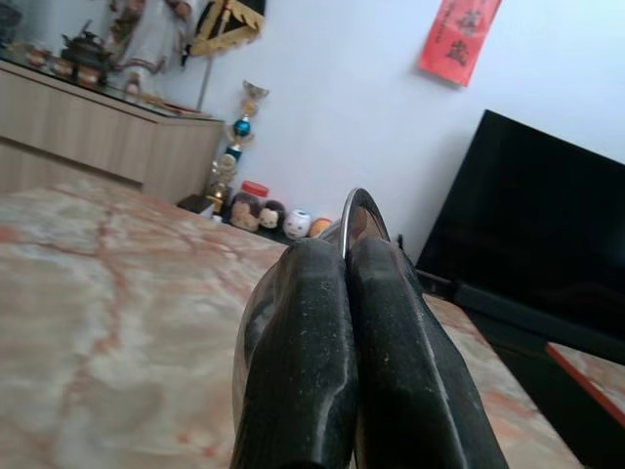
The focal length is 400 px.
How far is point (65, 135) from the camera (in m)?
0.959
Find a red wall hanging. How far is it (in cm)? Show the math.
Location: (459, 34)
Opposite edges: (433, 25), (483, 45)
Size in the image = √((483 − 433)² + (45 − 25)²) = 54 px
Real size ≈ 19.0 cm
Distance from the camera = focal length × real size / size in the image = 400 × 19.0 / 54 = 140.7 cm
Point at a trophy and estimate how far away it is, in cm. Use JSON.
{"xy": [242, 128], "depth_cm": 146.1}
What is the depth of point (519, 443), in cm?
46.2
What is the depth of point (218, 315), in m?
0.489
